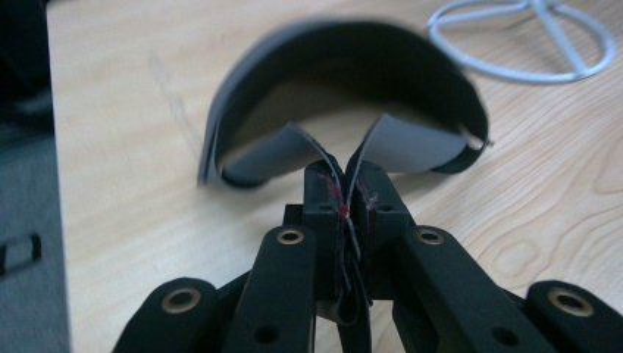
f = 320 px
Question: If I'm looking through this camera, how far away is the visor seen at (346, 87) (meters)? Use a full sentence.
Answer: Looking through the camera, the visor seen at (346, 87) is about 0.232 m away.

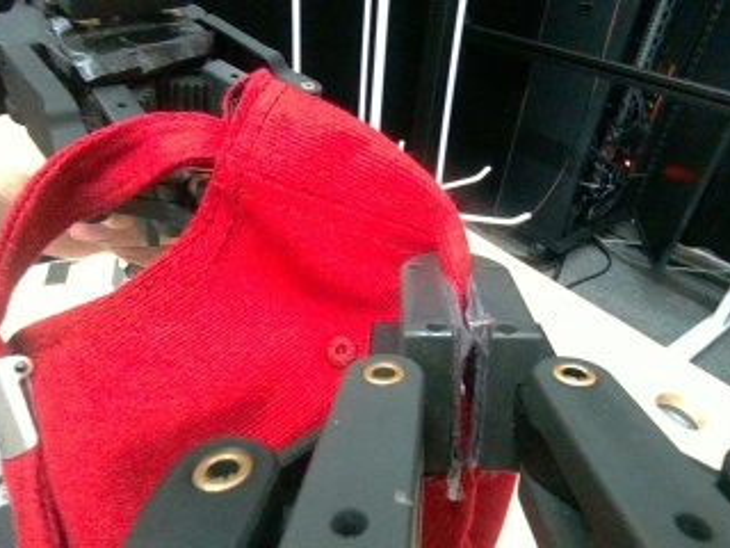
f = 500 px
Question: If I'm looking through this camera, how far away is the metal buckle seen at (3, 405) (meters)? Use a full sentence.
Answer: Looking through the camera, the metal buckle seen at (3, 405) is about 0.099 m away.

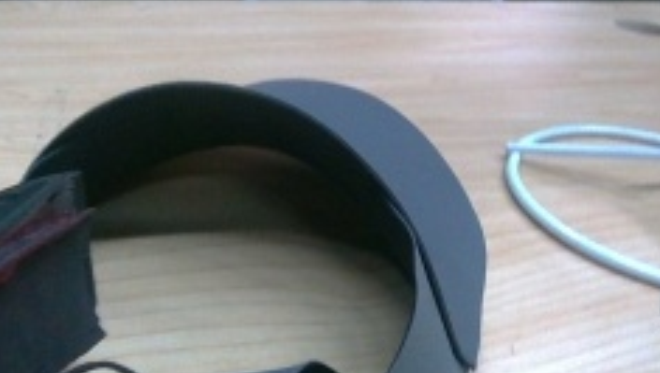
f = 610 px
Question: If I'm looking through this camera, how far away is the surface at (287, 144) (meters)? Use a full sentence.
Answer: Looking through the camera, the surface at (287, 144) is about 0.197 m away.

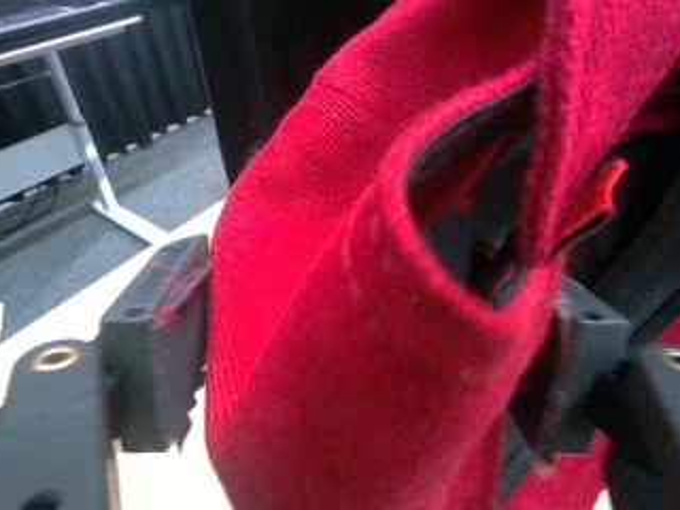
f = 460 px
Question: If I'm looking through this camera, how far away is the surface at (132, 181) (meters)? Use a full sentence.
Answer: Looking through the camera, the surface at (132, 181) is about 2.016 m away.

